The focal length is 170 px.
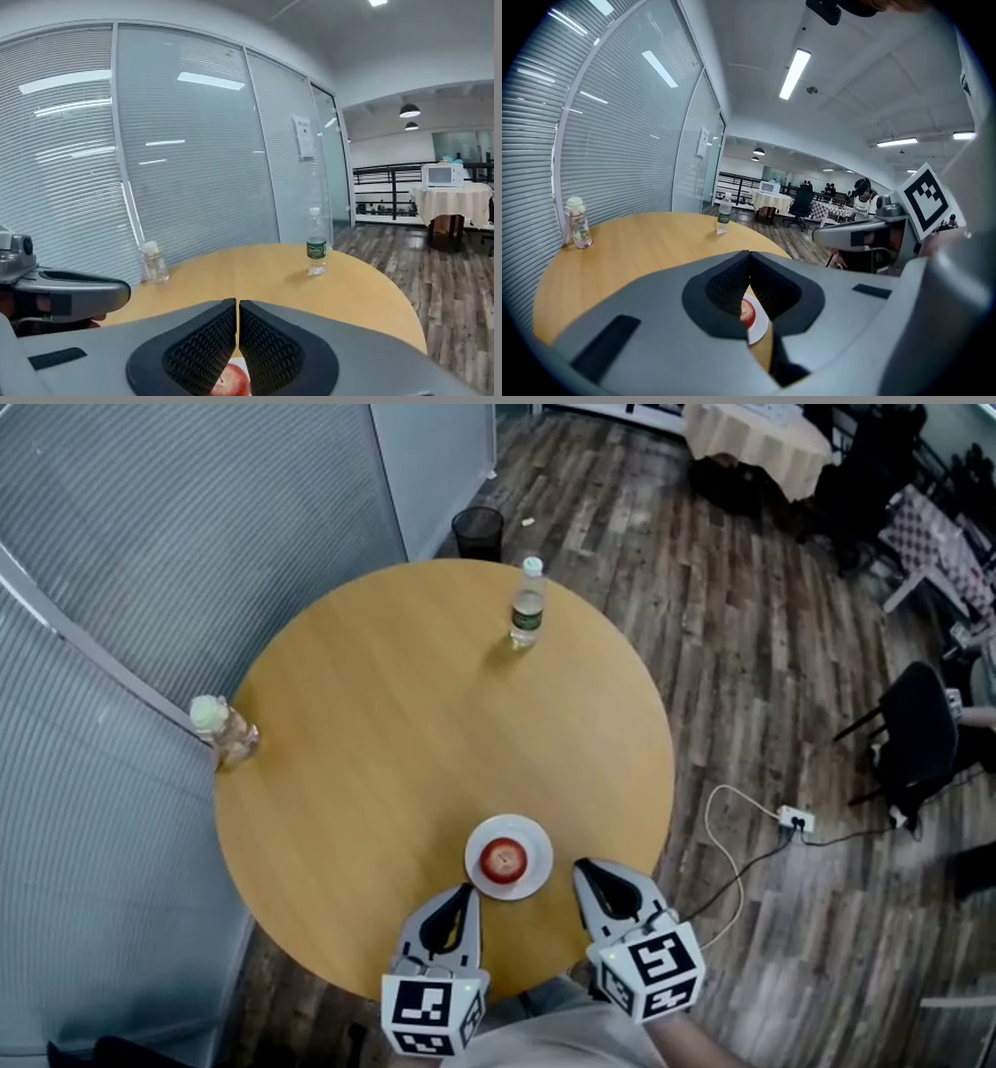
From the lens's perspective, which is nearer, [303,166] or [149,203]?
[149,203]

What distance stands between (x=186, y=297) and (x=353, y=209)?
3074 mm

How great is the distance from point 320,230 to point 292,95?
1.76 meters

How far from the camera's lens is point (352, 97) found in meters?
2.46

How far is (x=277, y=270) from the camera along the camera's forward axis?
24.17 inches

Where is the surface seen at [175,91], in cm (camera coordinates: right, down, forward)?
(-44.0, -67.9, 94.8)

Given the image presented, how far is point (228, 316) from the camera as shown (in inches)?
3.46

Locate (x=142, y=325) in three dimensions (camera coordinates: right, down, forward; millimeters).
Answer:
(-48, 57, 57)

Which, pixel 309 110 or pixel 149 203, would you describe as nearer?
pixel 149 203

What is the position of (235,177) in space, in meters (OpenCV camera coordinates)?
(-0.076, -0.147, 1.222)

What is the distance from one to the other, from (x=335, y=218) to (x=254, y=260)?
2.12 metres

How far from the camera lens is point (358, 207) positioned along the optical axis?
307.4 cm

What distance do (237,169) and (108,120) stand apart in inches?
33.87

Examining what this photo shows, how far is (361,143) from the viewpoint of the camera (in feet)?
12.83

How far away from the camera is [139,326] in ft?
0.18

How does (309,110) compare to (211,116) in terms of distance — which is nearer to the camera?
(211,116)

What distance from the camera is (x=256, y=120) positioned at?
136.6 cm

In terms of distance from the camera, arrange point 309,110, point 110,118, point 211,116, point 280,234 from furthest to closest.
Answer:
1. point 309,110
2. point 280,234
3. point 211,116
4. point 110,118

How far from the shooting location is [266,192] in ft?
4.62

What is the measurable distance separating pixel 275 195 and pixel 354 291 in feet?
3.65

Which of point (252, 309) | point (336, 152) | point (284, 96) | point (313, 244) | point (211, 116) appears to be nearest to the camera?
point (252, 309)

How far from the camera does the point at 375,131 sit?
3.50 meters

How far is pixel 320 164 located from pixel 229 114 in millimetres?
1347
